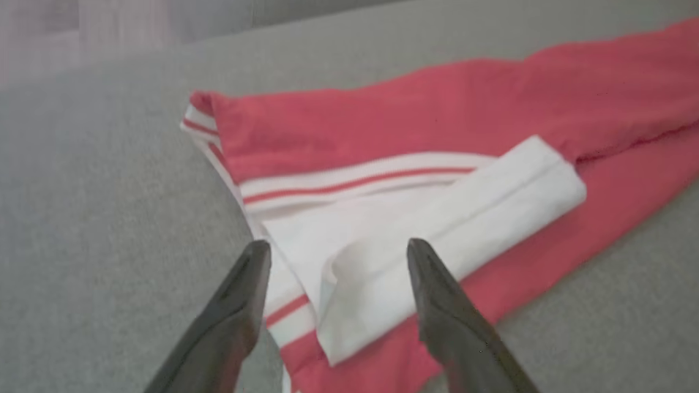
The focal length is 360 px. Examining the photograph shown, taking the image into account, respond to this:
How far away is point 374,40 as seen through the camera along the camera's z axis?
0.29 metres

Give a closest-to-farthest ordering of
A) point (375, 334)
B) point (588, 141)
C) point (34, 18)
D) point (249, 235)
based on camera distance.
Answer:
1. point (375, 334)
2. point (249, 235)
3. point (588, 141)
4. point (34, 18)

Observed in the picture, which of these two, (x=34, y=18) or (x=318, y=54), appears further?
(x=34, y=18)

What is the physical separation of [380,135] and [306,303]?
93 mm

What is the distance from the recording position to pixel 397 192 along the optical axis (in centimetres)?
16.7

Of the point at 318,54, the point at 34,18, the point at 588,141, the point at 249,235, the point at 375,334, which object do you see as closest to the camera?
the point at 375,334

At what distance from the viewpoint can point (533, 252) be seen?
165 millimetres

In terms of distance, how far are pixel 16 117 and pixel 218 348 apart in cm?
24.9

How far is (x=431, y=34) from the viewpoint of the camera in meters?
0.30

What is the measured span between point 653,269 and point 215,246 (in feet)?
0.72

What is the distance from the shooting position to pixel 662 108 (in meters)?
0.22

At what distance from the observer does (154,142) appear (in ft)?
0.67

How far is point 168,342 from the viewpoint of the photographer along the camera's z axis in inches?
5.43

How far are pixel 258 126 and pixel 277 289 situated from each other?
0.248 ft

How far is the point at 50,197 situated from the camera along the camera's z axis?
176mm

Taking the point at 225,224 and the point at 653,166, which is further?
the point at 653,166

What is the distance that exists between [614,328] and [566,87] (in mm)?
139

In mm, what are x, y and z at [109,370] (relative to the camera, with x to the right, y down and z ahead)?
(-94, 68, 130)

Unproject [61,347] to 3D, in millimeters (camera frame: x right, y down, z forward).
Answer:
(-116, 61, 133)

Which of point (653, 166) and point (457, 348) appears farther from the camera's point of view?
point (653, 166)

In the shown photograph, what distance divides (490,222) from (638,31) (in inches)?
12.32

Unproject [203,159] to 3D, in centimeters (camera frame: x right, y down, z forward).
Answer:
(-8.1, -2.1, 19.6)

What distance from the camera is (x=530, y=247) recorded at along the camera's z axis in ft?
0.55
